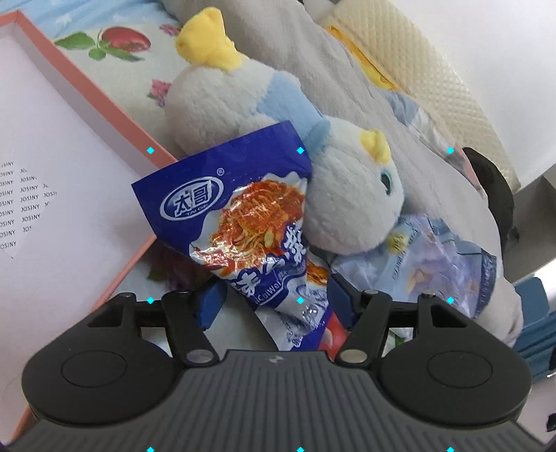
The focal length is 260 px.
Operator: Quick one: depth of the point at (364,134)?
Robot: Roughly 19.8 cm.
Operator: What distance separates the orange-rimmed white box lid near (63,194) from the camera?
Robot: Roughly 11.7 cm.
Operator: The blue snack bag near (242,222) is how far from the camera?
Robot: Roughly 12.5 cm.
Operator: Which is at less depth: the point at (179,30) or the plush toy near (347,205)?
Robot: The plush toy near (347,205).
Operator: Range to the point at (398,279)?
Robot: Roughly 24.2 cm.
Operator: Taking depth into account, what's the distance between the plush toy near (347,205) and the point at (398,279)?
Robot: Roughly 12.1 cm.
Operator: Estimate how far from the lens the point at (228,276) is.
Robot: Roughly 12.2 cm.
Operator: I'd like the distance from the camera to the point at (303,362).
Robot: Roughly 5.8 cm.
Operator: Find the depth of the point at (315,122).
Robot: Roughly 18.7 cm.
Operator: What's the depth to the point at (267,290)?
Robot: Roughly 13.8 cm.
